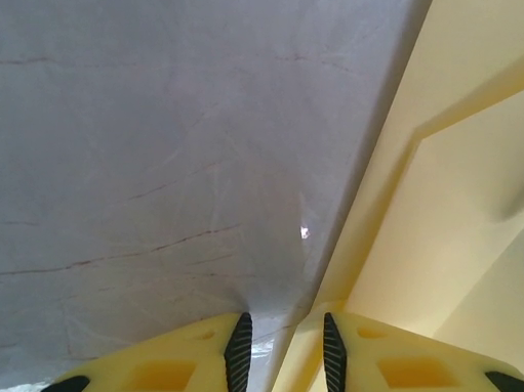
Input: Along the approach axis only, how far from the fingertips to the paper plane at (452, 189)?
Output: 17 millimetres
Input: How far sideways must you move the gripper to be aligned with the paper plane at (452, 189)?
a: right: 40 millimetres
b: left: 40 millimetres
Output: a
